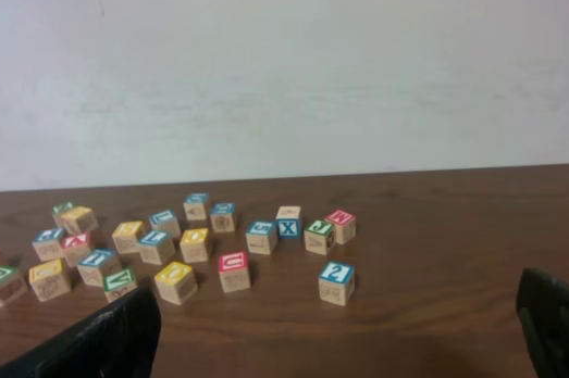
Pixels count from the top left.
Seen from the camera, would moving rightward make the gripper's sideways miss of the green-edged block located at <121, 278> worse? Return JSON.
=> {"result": "yes"}
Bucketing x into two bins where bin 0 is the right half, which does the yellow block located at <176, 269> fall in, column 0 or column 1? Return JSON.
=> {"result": "column 1"}
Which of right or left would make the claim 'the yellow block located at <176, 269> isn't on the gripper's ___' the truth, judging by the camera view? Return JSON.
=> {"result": "right"}
